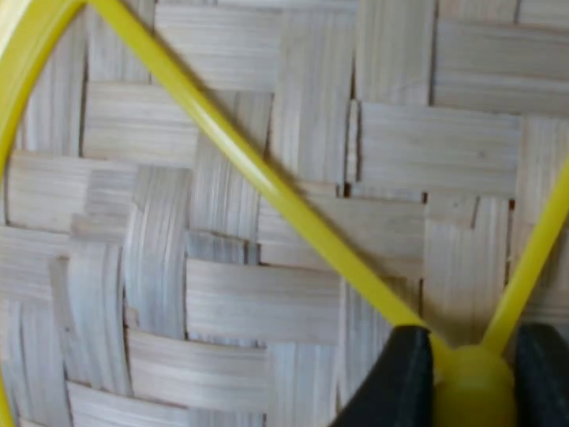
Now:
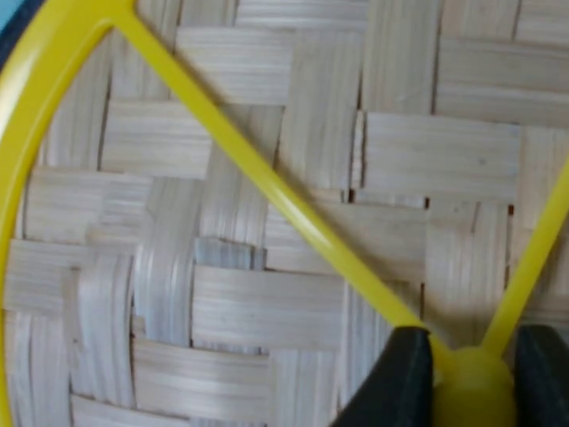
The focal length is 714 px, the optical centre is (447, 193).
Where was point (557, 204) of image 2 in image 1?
moved
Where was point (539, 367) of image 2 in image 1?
on the gripper
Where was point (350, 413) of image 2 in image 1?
on the gripper
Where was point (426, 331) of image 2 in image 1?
on the gripper
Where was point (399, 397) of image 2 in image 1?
on the gripper
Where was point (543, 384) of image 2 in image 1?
on the gripper
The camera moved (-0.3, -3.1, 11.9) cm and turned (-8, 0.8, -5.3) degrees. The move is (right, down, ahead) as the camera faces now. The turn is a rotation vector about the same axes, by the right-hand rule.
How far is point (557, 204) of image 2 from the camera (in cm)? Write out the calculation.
Match in image 1: it moved, so can't triangulate
Depth by eye: about 11.5 cm
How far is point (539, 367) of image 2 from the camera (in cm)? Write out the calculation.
Match in image 1: it moves with the camera, so can't triangulate
Depth by eye: about 9.8 cm
